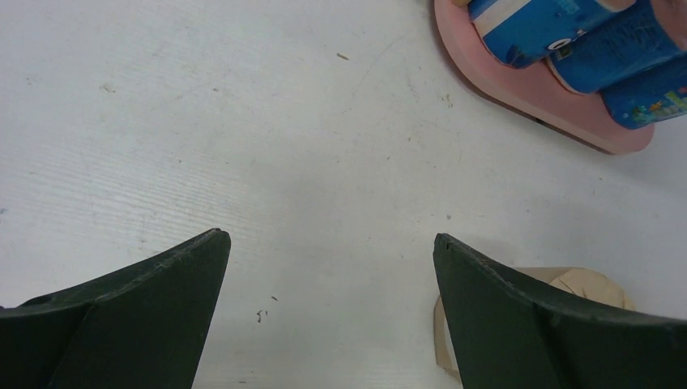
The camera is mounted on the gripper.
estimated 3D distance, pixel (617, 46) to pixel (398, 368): 15.2 inches
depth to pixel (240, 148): 10.7 inches
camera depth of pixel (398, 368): 11.6 inches
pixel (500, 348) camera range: 3.4 inches
